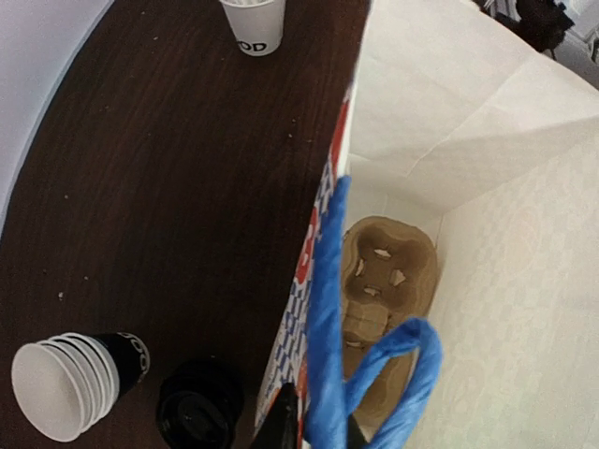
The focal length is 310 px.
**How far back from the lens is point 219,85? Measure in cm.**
38.5 cm.

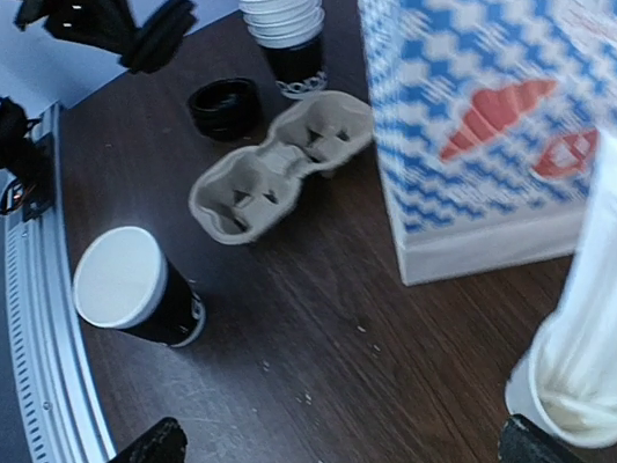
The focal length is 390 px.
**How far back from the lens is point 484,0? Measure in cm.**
11.8 cm.

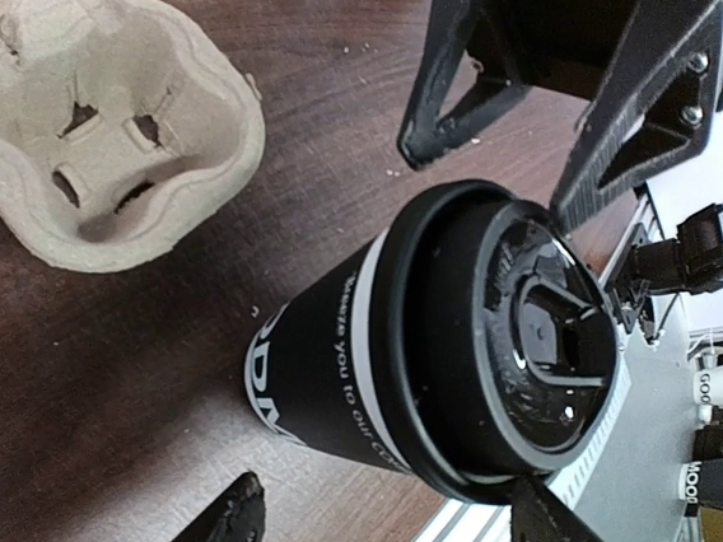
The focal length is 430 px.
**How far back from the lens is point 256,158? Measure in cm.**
15.7 cm.

